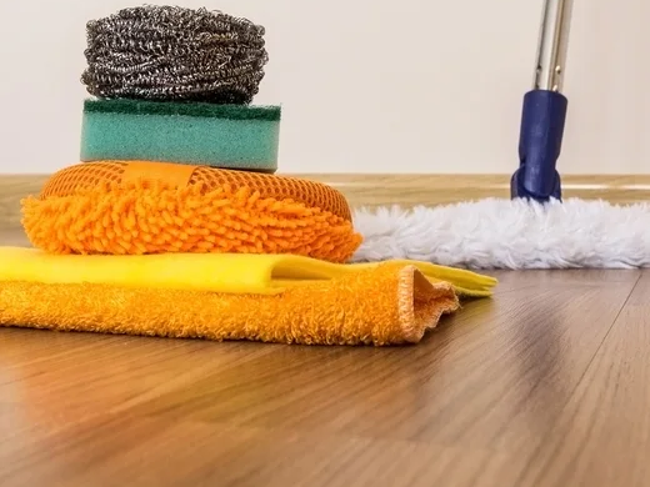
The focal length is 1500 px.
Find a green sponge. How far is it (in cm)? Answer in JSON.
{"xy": [180, 134], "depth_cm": 72.4}
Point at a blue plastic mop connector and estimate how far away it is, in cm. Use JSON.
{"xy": [540, 146], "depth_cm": 111.9}
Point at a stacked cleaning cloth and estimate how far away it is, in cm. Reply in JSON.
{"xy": [185, 216], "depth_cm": 67.2}
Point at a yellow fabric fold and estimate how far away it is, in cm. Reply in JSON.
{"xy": [170, 271], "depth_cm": 65.6}
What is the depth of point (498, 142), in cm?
136.0
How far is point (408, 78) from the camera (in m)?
1.384
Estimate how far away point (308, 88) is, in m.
1.418
